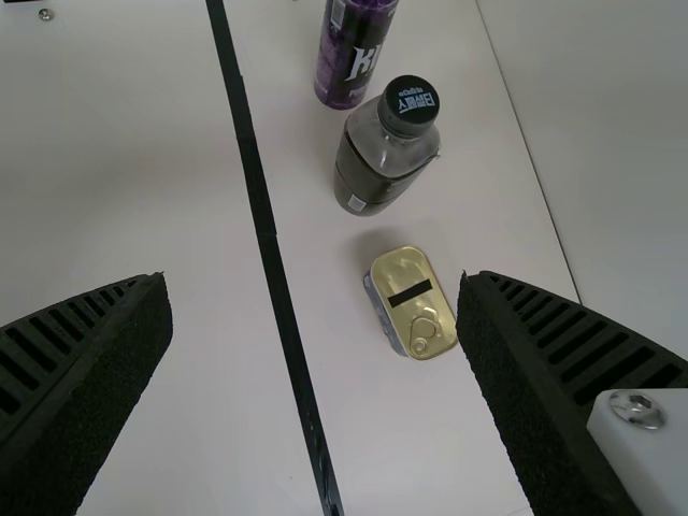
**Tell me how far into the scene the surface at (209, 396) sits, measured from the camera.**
Estimated at 37.5 cm.

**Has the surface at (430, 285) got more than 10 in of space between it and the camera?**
yes

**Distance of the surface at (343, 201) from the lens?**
The camera is 41.9 cm from the surface at (343, 201).

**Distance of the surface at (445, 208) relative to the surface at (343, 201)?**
The distance is about 11.4 cm.

